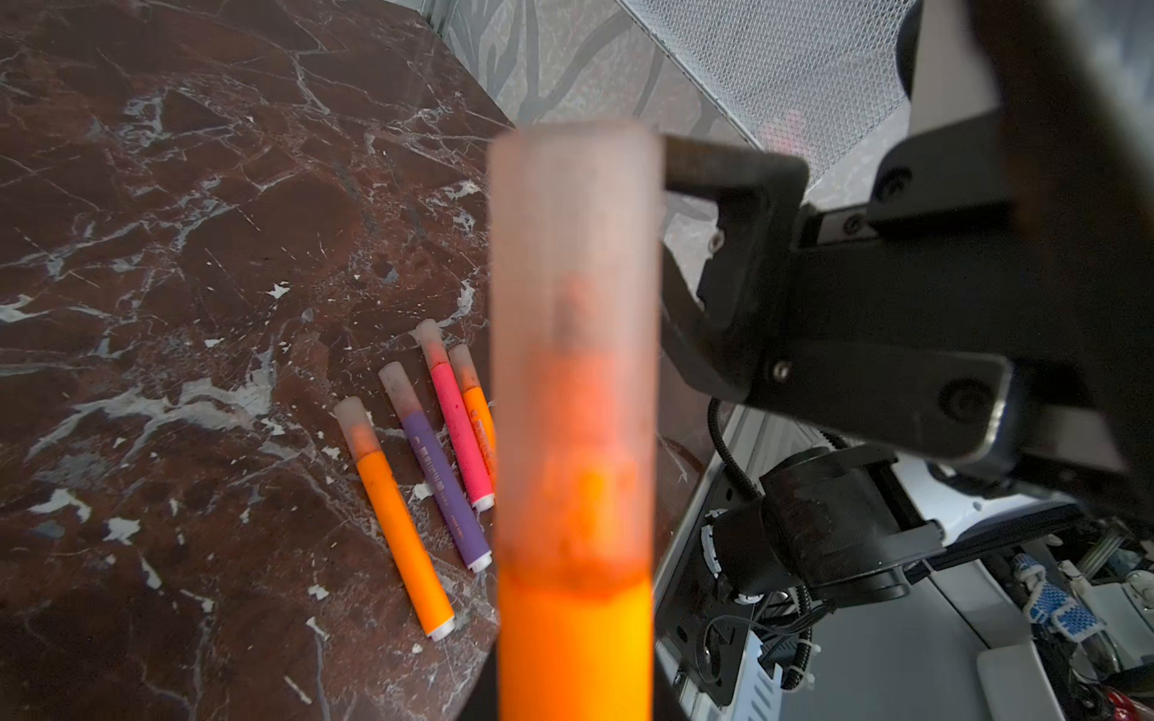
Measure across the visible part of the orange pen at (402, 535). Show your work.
Physical span: about 13.4 cm
Opposite edges: (345, 399), (444, 636)
Span in pixels = sqrt((444 - 345)^2 + (636 - 399)^2) = 257 px
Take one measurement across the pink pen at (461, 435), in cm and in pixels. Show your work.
Physical span: about 13.5 cm
Opposite edges: (423, 321), (486, 509)
Span in pixels = sqrt((486 - 423)^2 + (509 - 321)^2) = 198 px
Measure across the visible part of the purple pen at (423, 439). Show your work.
Physical span: about 13.4 cm
Opposite edges: (388, 364), (483, 568)
Span in pixels = sqrt((483 - 388)^2 + (568 - 364)^2) = 225 px
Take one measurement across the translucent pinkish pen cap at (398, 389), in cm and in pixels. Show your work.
Physical span: about 3.5 cm
Opposite edges: (387, 365), (410, 413)
Span in pixels = sqrt((410 - 387)^2 + (413 - 365)^2) = 53 px
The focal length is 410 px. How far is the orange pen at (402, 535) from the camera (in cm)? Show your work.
Distance from the camera = focal length * physical span / span in pixels = 410 * 13.4 / 257 = 21.4 cm
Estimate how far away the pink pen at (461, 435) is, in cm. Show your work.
Distance from the camera = focal length * physical span / span in pixels = 410 * 13.5 / 198 = 28.0 cm
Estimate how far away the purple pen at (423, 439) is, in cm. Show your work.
Distance from the camera = focal length * physical span / span in pixels = 410 * 13.4 / 225 = 24.4 cm
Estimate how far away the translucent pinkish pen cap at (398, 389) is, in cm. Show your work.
Distance from the camera = focal length * physical span / span in pixels = 410 * 3.5 / 53 = 27.1 cm
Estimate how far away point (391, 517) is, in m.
0.221
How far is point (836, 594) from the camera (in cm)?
25.3
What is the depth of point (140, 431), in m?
0.192
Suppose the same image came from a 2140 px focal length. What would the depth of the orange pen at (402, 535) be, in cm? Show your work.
Distance from the camera = focal length * physical span / span in pixels = 2140 * 13.4 / 257 = 111.6 cm
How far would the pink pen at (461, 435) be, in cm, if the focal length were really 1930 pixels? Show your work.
Distance from the camera = focal length * physical span / span in pixels = 1930 * 13.5 / 198 = 131.6 cm
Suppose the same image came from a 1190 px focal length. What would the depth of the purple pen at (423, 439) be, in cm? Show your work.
Distance from the camera = focal length * physical span / span in pixels = 1190 * 13.4 / 225 = 70.9 cm
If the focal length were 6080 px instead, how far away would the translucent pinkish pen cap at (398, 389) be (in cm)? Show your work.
Distance from the camera = focal length * physical span / span in pixels = 6080 * 3.5 / 53 = 401.5 cm
